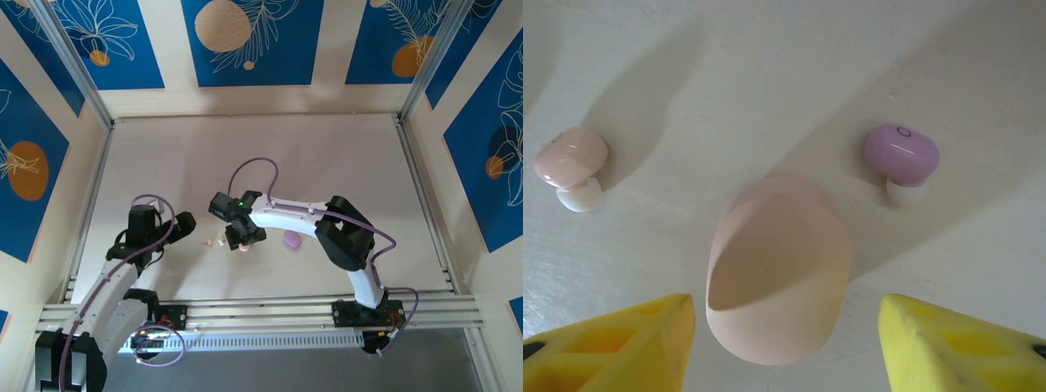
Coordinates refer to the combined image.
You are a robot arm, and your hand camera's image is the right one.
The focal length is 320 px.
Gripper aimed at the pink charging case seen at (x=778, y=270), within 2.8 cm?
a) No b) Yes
b)
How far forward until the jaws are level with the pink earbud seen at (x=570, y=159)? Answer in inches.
0.7 in
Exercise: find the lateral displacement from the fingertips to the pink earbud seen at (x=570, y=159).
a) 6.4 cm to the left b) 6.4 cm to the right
a)
